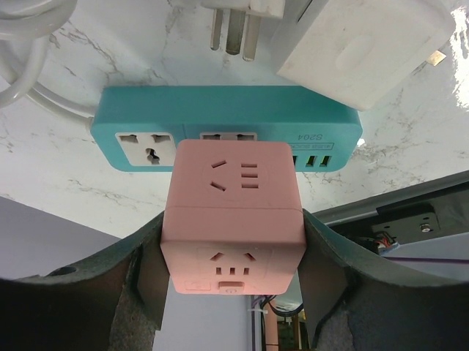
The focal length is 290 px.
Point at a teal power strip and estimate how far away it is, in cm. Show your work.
Location: (139, 110)
Edges: (91, 129), (362, 129)
Size in pixels = 362 - 91 = 271 px
Real size ≈ 15.4 cm
Distance from the camera = focal length × real size / size in pixels = 290 × 15.4 / 271 = 16.5 cm
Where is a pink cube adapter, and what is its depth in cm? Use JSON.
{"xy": [233, 197], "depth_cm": 12.2}
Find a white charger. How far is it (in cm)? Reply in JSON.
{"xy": [366, 50], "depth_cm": 12.0}
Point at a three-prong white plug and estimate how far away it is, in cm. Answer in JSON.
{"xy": [234, 22], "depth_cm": 11.1}
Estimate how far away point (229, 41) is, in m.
0.115
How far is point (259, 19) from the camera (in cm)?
12.2
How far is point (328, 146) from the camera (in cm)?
17.5
